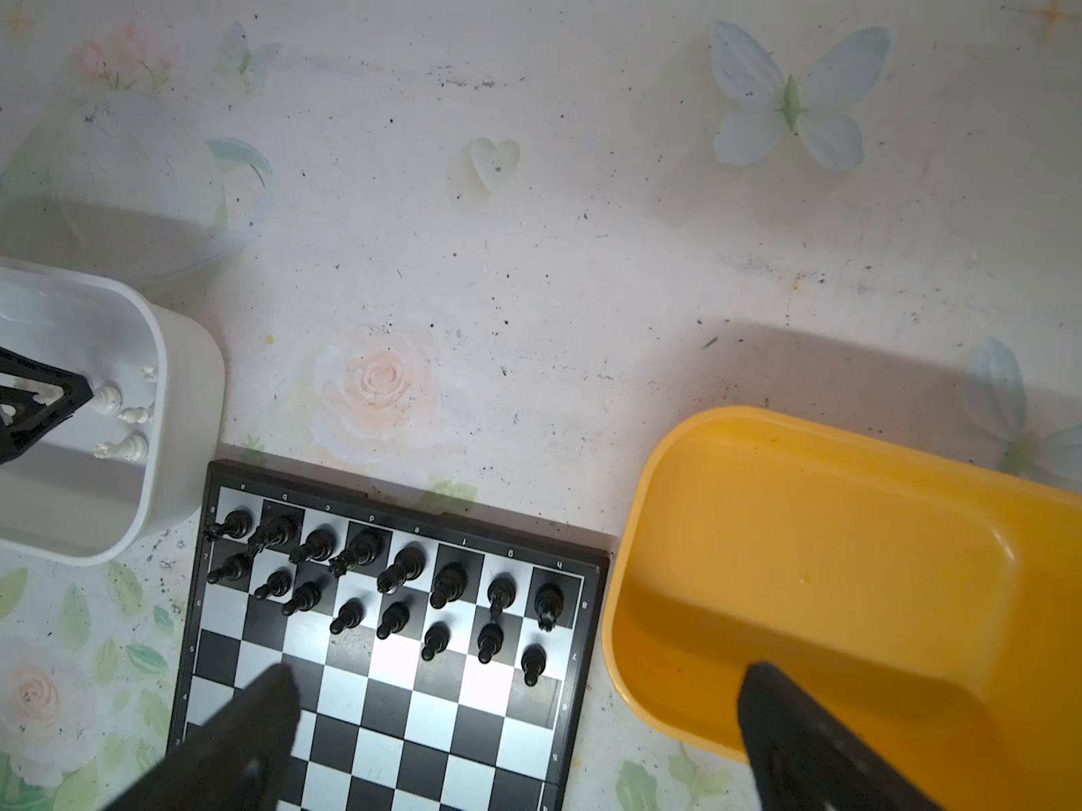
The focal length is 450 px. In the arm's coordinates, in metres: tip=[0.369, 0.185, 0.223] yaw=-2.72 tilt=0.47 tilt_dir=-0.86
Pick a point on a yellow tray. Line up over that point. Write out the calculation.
Yellow tray: at (953, 595)
Spot straight below the gripper: (561, 502)
Gap right in the image ~ 0.235 m
Gap up in the image ~ -0.047 m
Image right, in the arm's axes = (cos(yaw), sin(yaw)) = (cos(-2.72), sin(-2.72)) = (-0.912, -0.409)
Image up, in the arm's axes = (-sin(yaw), cos(yaw)) = (0.409, -0.912)
Move = gap right * image right + gap up * image up = 0.235 * (-0.912, -0.409) + (-0.047) * (0.409, -0.912) = (-0.234, -0.053) m
New position = tip + move = (0.369, 0.185) + (-0.234, -0.053) = (0.135, 0.132) m
Length of the move = sqrt((-0.234)**2 + (-0.053)**2) = 0.240 m
Lined up before moving (within 0.02 m)? 0.240 >= 0.02, so no
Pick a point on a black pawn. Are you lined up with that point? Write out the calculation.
Black pawn: at (533, 657)
Spot straight below the gripper: (561, 502)
Gap right in the image ~ -0.017 m
Gap up in the image ~ -0.087 m
Image right, in the arm's axes = (cos(yaw), sin(yaw)) = (cos(-2.72), sin(-2.72)) = (-0.912, -0.409)
Image up, in the arm's axes = (-sin(yaw), cos(yaw)) = (0.409, -0.912)
Move = gap right * image right + gap up * image up = -0.017 * (-0.912, -0.409) + (-0.087) * (0.409, -0.912) = (-0.020, 0.086) m
New position = tip + move = (0.369, 0.185) + (-0.020, 0.086) = (0.349, 0.271) m
Length of the move = sqrt((-0.020)**2 + 0.086**2) = 0.088 m
Lined up (within 0.02 m)? 0.088 >= 0.02, so no
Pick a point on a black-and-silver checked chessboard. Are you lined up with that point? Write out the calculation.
Black-and-silver checked chessboard: at (416, 733)
Spot straight below the gripper: (561, 502)
Gap right in the image ~ -0.097 m
Gap up in the image ~ -0.142 m
Image right, in the arm's axes = (cos(yaw), sin(yaw)) = (cos(-2.72), sin(-2.72)) = (-0.912, -0.409)
Image up, in the arm's axes = (-sin(yaw), cos(yaw)) = (0.409, -0.912)
Move = gap right * image right + gap up * image up = -0.097 * (-0.912, -0.409) + (-0.142) * (0.409, -0.912) = (0.030, 0.169) m
New position = tip + move = (0.369, 0.185) + (0.030, 0.169) = (0.399, 0.354) m
Length of the move = sqrt(0.030**2 + 0.169**2) = 0.172 m
Lined up (within 0.02 m)? 0.172 >= 0.02, so no
